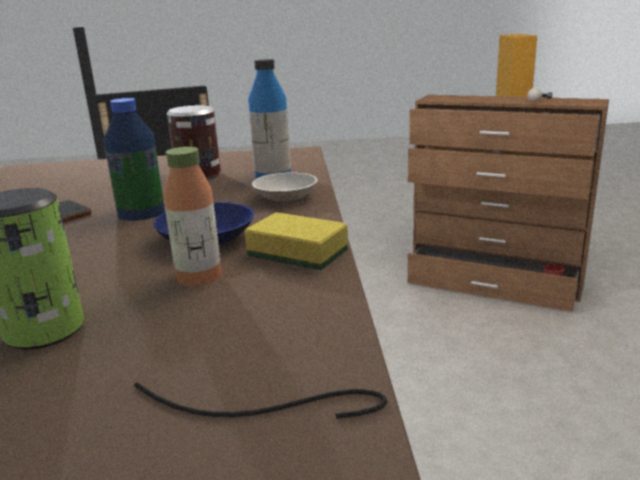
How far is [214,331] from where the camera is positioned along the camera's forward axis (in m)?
0.498

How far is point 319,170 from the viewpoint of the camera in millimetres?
967

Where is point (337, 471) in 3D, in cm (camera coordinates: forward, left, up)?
(34.2, -1.0, -13.6)

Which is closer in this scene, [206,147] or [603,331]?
[206,147]

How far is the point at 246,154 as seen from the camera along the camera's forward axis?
1.097m

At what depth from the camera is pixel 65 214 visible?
30.96 inches

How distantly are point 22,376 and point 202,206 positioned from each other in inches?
8.29

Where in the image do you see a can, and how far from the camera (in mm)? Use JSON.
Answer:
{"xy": [35, 272], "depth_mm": 461}

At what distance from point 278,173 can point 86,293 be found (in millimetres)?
370

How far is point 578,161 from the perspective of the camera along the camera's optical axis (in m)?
1.991

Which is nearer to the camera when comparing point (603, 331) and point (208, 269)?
point (208, 269)

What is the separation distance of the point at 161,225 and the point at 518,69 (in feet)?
7.531

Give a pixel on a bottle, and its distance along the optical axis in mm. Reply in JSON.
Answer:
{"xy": [133, 164], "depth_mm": 747}

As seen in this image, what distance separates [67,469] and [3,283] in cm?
17.5

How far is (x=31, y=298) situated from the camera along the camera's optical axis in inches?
18.32

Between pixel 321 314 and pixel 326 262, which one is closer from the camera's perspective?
pixel 321 314

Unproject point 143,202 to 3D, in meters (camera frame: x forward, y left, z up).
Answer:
(0.768, 0.232, 0.049)

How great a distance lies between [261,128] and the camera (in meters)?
0.884

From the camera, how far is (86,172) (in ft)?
3.368
